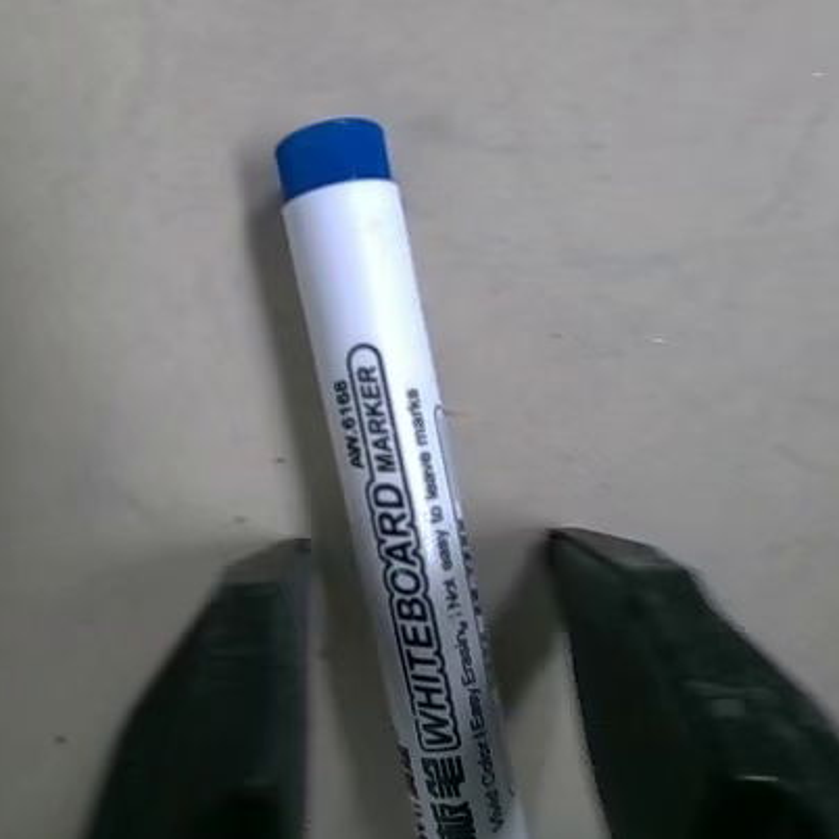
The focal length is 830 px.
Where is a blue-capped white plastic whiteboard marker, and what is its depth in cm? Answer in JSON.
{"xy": [399, 549], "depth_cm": 10.3}
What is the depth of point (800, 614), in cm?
11.2
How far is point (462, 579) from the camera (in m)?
0.104
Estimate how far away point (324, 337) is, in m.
0.099
